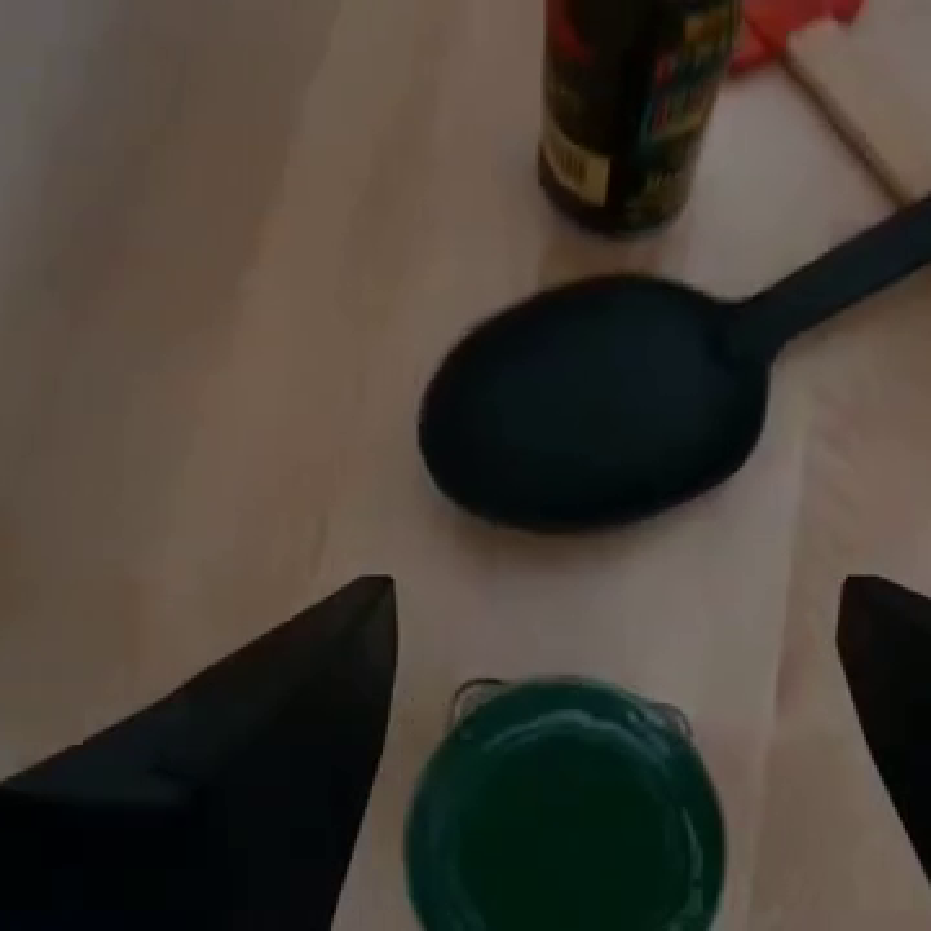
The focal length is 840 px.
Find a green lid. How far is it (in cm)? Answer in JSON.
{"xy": [562, 815], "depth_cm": 11.2}
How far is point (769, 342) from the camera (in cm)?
23.6
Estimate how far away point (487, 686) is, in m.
0.221
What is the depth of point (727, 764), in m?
0.220
